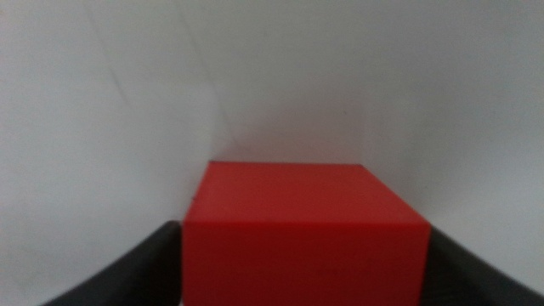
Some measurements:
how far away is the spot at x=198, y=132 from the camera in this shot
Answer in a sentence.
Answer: Seen from the camera, the spot at x=198, y=132 lies at a depth of 12.3 cm.
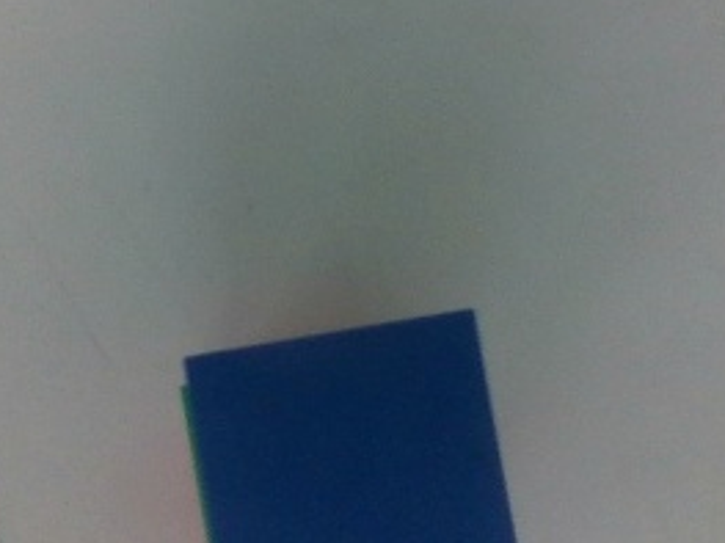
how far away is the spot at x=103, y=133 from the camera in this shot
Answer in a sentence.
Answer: Seen from the camera, the spot at x=103, y=133 lies at a depth of 34.0 cm.
